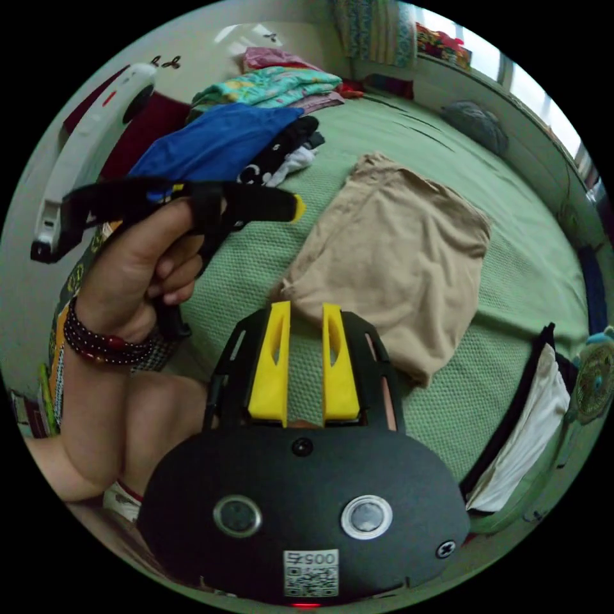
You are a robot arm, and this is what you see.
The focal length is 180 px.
Depth estimate for the spot at <456, 349>, please.
[a] 8.1 in
[b] 1.7 in
[c] 3.7 in
[d] 17.5 in
Answer:
a
Depth estimate for the spot at <369, 250>, please.
[a] 9.8 in
[b] 17.4 in
Answer:
a
Depth estimate for the spot at <409, 245>, please.
[a] 14.5 in
[b] 9.6 in
Answer:
b
Depth estimate for the spot at <309, 274>, please.
[a] 4.6 in
[b] 2.2 in
[c] 9.6 in
Answer:
c
Depth estimate for the spot at <212, 289>, please.
[a] 15.7 in
[b] 10.6 in
Answer:
b
Depth estimate for the spot at <405, 287>, please.
[a] 16.8 in
[b] 9.0 in
Answer:
b
Give the depth of the spot at <369, 224> relative to the camera.
[a] 10.1 in
[b] 23.6 in
[c] 6.6 in
[d] 15.4 in
Answer:
a
Give an estimate of the distance between the spot at <212, 289> and the spot at <369, 224>.
[a] 6.8 in
[b] 4.2 in
[c] 10.9 in
[d] 2.6 in
Answer:
c
